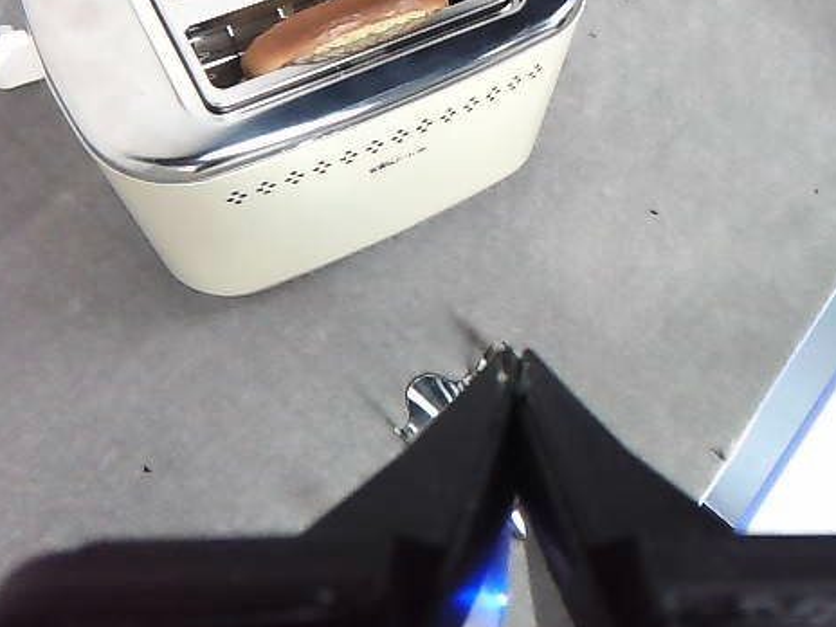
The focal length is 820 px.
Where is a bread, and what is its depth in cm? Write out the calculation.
Position in the image: (375, 11)
Opposite edges: (332, 1), (352, 51)
Apparent size = √((352 - 332)² + (51 - 1)²) = 54 px
Actual size ≈ 2.3 cm
Distance from the camera = focal length × actual size / apparent size = 820 × 2.3 / 54 = 34.9 cm
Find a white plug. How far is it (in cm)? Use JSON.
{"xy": [15, 65], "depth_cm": 52.6}
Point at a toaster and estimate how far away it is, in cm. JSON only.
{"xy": [258, 179], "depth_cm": 35.9}
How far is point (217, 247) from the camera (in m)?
0.412
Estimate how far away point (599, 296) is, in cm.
53.5
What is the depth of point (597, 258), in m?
0.546
